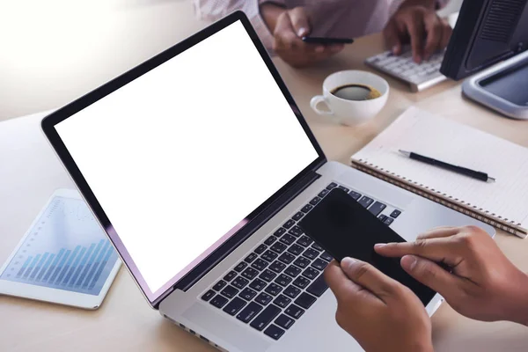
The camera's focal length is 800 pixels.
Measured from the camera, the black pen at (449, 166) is 103.3 cm away.
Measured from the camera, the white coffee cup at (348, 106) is 111.2 cm away.
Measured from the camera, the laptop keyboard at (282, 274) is 87.9 cm away.
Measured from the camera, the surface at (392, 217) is 95.5 cm away.
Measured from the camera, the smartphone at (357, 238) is 83.6 cm away.
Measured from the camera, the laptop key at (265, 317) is 83.3 cm away.
